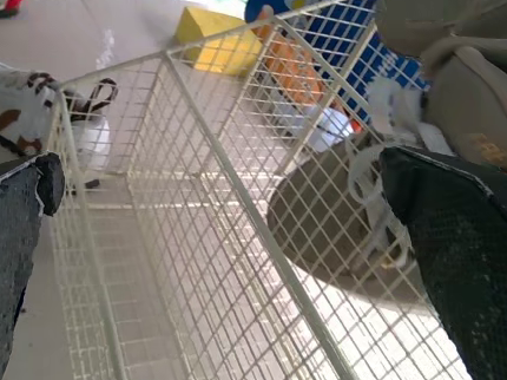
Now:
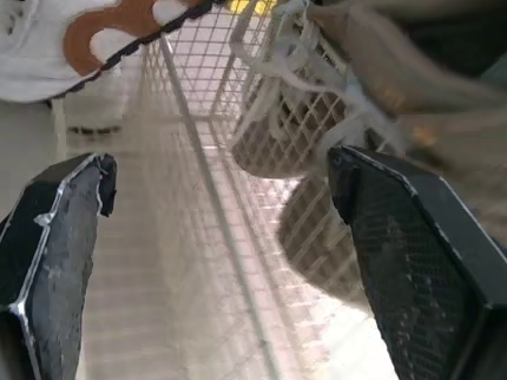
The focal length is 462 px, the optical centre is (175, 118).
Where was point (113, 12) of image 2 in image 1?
moved
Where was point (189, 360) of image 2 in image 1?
out of view
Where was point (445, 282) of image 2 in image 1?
on the gripper
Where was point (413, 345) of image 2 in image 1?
on the gripper
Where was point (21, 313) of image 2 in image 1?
on the gripper
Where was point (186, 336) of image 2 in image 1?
out of view
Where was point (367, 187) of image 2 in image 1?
on the gripper
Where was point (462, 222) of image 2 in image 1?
on the gripper
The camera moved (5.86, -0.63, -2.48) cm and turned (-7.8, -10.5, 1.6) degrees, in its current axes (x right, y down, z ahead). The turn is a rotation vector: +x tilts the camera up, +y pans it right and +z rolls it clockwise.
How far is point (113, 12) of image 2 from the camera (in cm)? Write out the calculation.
In image 1: it moved, so can't triangulate
Estimated depth ~ 19.2 cm
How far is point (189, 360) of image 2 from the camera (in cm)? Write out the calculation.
In image 1: out of view, so can't triangulate
Estimated depth ~ 28.7 cm
